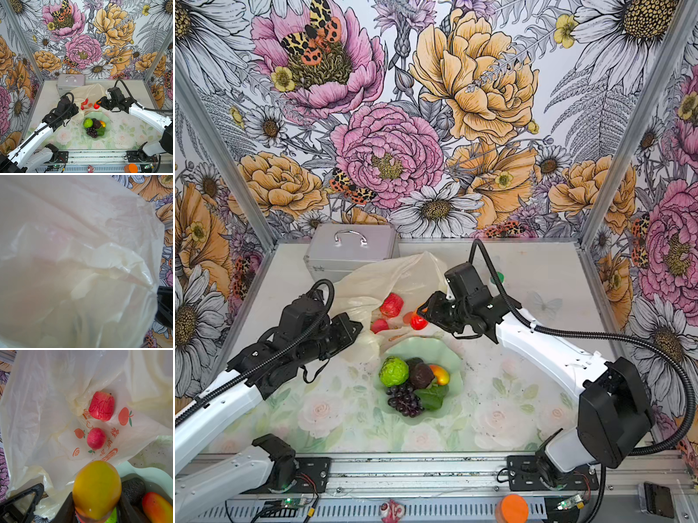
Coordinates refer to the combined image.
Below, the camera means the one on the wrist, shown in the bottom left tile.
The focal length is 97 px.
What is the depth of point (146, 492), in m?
0.227
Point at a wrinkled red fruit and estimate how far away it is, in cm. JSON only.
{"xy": [102, 406], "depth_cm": 24.1}
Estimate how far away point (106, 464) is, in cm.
8.6
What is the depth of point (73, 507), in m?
0.082
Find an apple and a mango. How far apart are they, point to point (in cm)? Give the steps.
Apple: at (96, 438), depth ~ 27.2 cm
Mango: at (96, 489), depth ~ 7.3 cm
Gap in the image plane ~ 4.2 cm
Depth gap = 27.2 - 7.3 = 19.9 cm
Total distance = sqrt(gap in the image plane**2 + depth gap**2) = sqrt(4.2**2 + 19.9**2) = 20.3 cm
